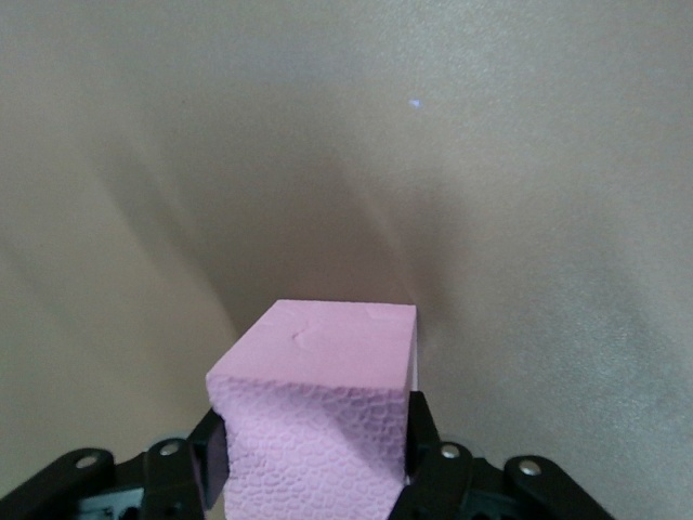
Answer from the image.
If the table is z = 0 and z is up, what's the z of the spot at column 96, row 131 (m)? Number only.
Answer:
0.000
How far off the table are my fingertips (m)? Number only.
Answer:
0.027
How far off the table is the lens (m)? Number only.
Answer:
0.161
